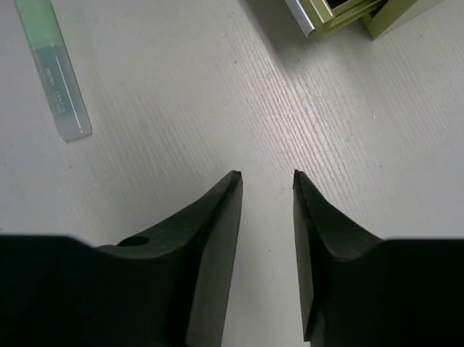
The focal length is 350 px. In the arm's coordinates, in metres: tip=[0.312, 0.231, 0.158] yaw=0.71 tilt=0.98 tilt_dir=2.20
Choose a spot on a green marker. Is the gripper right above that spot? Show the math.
Green marker: at (36, 12)
Spot straight below the gripper: (254, 175)
Error right in the image ≈ -0.171 m
Error up in the image ≈ 0.123 m
Image right, in the arm's axes = (cos(yaw), sin(yaw)) = (cos(0.71), sin(0.71)) = (0.758, 0.652)
Image up, in the arm's axes = (-sin(yaw), cos(yaw)) = (-0.652, 0.758)
Move = error right * image right + error up * image up = -0.171 * (0.758, 0.652) + 0.123 * (-0.652, 0.758) = (-0.210, -0.018) m
Target = tip + move = (0.312, 0.231) + (-0.210, -0.018) = (0.102, 0.213) m
Length of the move = sqrt((-0.210)^2 + (-0.018)^2) = 0.211 m
Lined up (within 0.02 m)? 0.211 >= 0.02, so no
